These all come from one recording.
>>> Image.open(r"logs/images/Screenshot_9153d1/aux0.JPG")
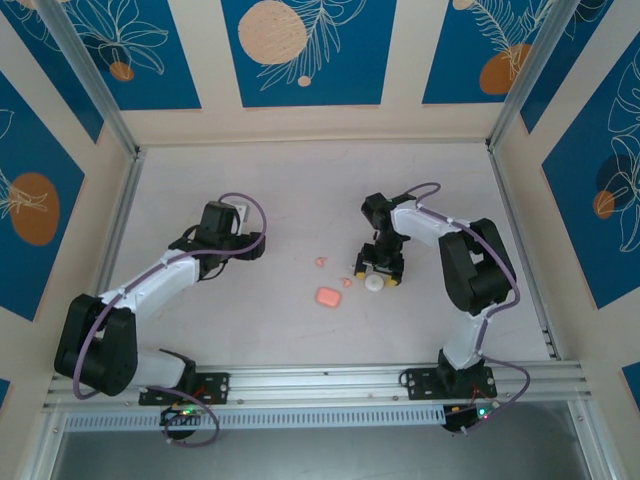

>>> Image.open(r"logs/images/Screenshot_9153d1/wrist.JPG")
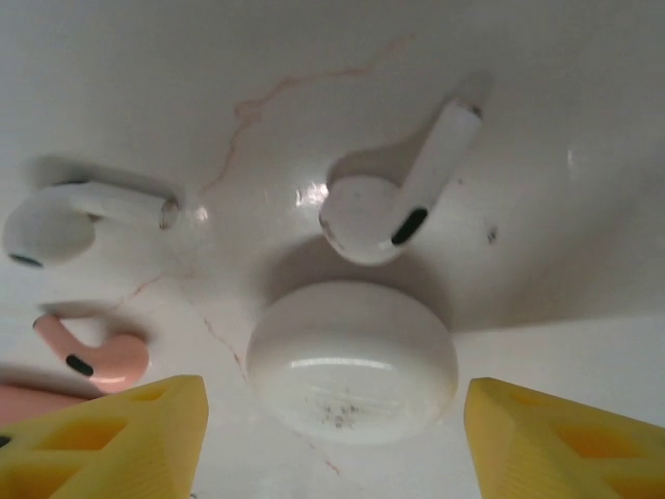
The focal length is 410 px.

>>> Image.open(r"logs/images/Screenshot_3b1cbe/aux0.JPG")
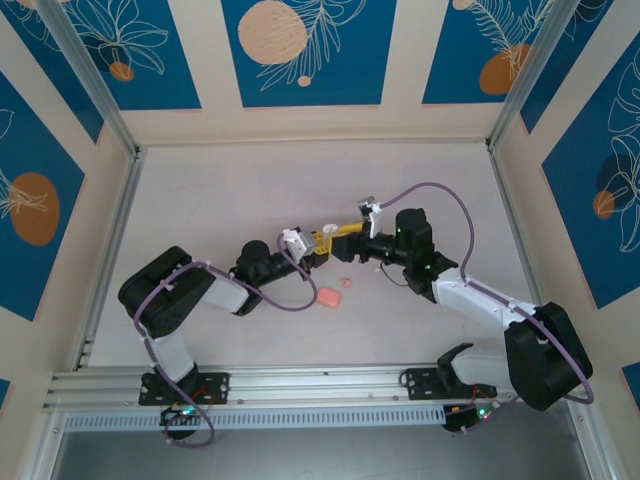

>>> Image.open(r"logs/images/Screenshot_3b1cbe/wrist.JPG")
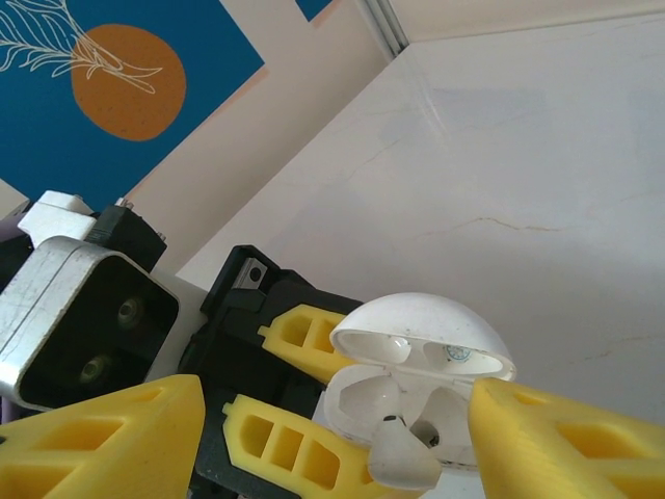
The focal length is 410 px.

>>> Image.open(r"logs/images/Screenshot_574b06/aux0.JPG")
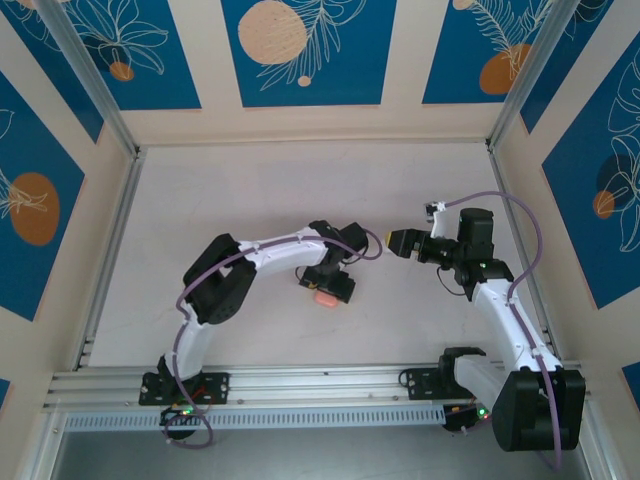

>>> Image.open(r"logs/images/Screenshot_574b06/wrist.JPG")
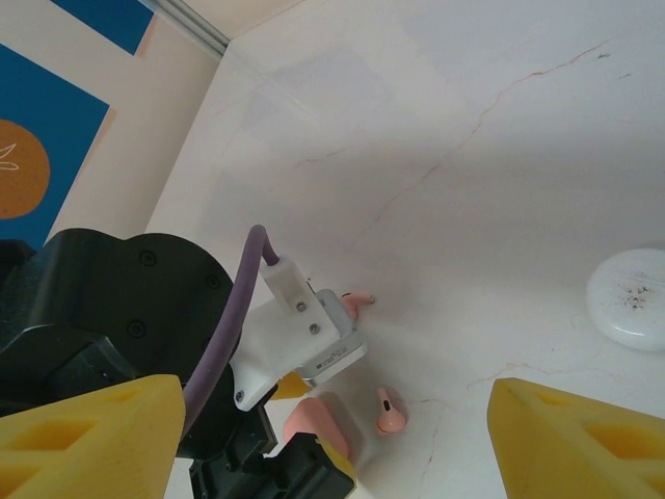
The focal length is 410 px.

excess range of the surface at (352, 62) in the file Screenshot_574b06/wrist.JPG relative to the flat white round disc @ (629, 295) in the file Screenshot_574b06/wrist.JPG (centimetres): 28.0
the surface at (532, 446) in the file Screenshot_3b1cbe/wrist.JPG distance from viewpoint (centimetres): 6.6
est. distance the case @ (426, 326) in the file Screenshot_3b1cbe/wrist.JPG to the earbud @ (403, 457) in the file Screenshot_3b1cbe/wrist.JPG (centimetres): 3.1
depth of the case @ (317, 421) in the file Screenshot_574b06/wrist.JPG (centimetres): 29.6
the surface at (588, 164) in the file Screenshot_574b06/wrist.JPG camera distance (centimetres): 24.8
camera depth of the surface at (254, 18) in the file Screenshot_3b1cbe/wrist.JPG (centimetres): 65.8
